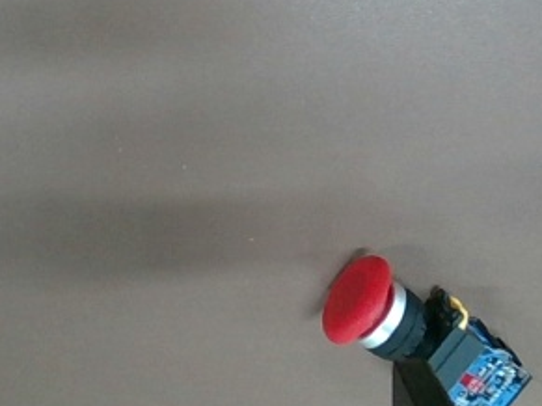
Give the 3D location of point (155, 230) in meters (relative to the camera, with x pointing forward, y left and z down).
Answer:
(0.297, 0.048, 0.010)

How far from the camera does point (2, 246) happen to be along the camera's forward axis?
0.29 metres

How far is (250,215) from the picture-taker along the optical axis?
11.72 inches

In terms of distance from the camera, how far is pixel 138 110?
0.28 metres

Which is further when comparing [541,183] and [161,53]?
[541,183]

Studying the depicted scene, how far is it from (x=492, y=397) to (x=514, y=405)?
0.132 ft

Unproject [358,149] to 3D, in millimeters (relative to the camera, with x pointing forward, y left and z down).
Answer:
(293, -35, -22)

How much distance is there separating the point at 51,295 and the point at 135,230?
4.6 cm

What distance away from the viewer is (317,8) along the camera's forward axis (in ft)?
0.90

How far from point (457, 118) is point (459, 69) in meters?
0.02

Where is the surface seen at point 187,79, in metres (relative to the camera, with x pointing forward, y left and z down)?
(0.280, 0.033, -0.049)

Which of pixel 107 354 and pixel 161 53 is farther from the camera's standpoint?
pixel 107 354

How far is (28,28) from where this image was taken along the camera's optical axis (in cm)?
27.1

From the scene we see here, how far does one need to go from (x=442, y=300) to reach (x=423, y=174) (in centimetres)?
5.1

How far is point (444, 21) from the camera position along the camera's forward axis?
11.02 inches

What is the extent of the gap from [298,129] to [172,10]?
0.07m

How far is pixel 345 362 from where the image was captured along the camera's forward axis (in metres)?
0.32

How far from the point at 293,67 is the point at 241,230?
0.228ft

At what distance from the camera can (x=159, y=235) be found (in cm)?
29.8

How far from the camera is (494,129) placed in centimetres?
29.3
